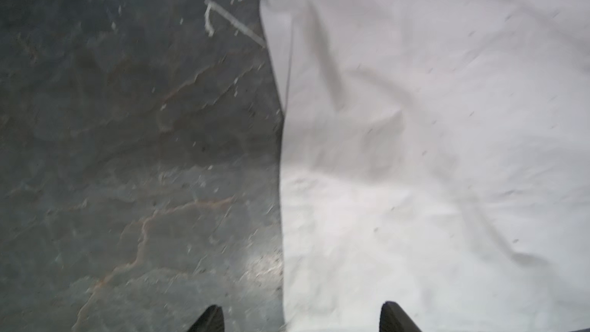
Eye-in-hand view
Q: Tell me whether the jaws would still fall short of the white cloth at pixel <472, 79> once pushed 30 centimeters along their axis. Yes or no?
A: no
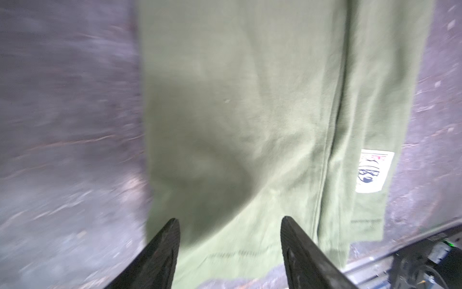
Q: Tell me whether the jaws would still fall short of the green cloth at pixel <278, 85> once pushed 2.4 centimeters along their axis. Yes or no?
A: yes
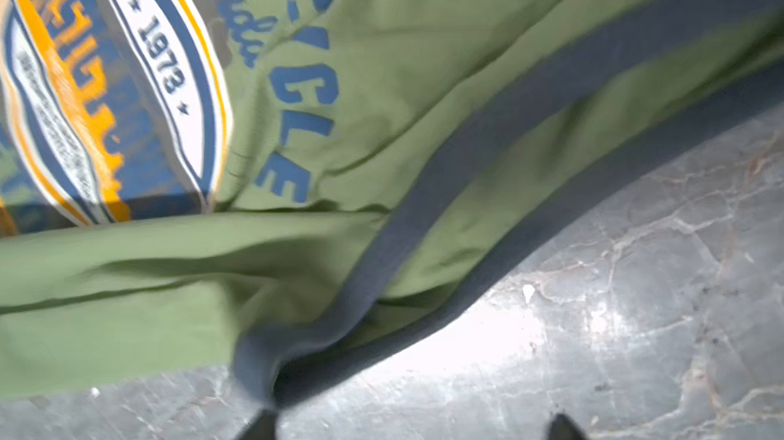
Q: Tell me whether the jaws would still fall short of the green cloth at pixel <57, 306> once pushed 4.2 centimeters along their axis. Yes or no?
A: yes
